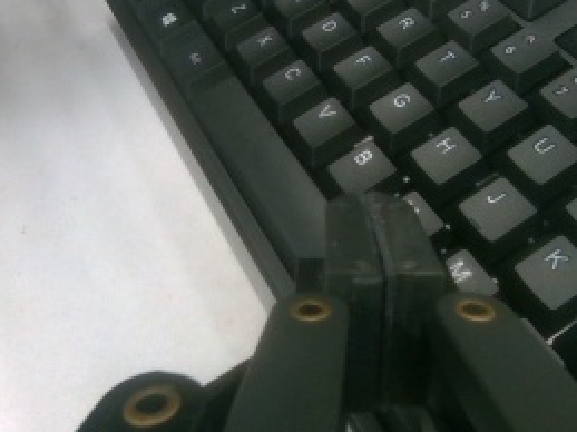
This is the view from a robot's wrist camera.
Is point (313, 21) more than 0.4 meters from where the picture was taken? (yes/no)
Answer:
no
